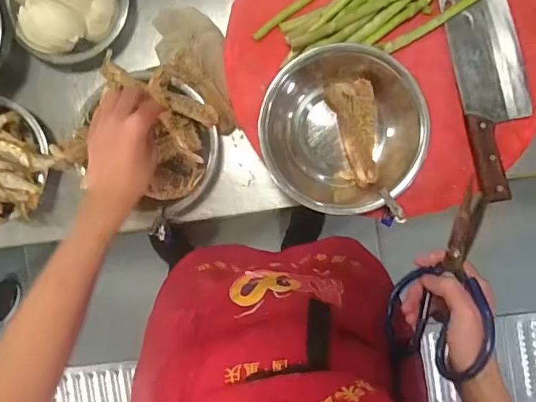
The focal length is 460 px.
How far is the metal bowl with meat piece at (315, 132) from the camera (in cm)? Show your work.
Opposite edges: (257, 128), (429, 128)
Real span ≈ 22.7 cm
Apparent span = 429 - 257 = 172 px
Depth = focal length · real span / apparent span = 460 · 22.7 / 172 = 60.7 cm
